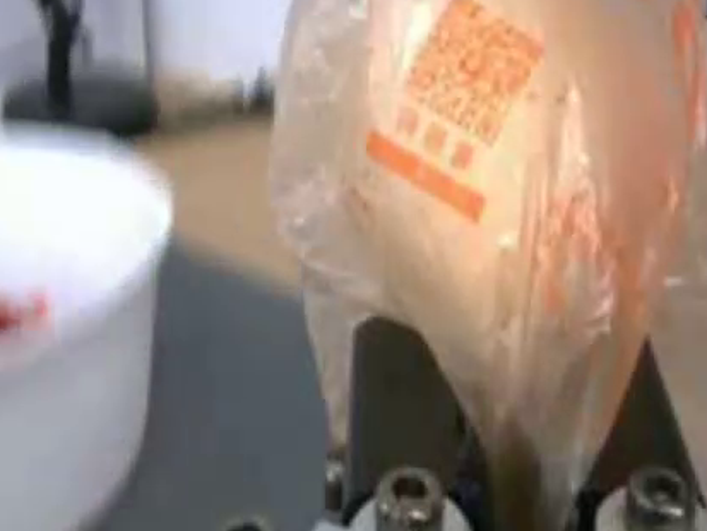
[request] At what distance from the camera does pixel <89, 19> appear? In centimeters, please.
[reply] Estimated at 101.6 cm.
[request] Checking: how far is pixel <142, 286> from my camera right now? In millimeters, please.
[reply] Somewhere near 389 mm.
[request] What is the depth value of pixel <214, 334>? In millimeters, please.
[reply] I'd say 534 mm.
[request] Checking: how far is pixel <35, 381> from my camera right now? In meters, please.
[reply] Approximately 0.346 m.
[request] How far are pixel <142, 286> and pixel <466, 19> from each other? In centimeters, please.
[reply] I'd say 29.7 cm.
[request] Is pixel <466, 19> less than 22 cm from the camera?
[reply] yes
